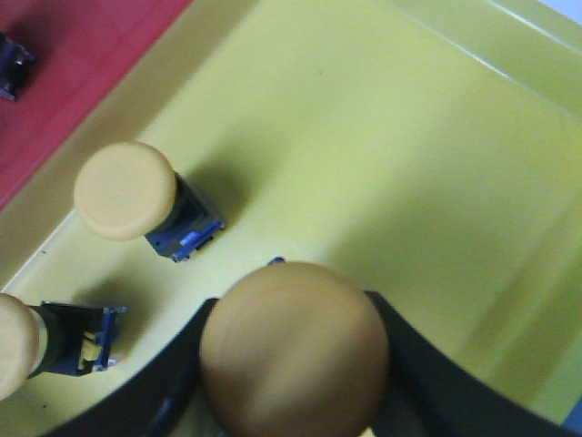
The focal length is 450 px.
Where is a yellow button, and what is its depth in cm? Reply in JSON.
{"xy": [124, 195], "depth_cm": 16.3}
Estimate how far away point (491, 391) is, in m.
0.073
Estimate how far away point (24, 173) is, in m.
0.221
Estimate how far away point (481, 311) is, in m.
0.211
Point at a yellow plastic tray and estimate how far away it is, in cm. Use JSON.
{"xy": [355, 145], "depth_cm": 23.6}
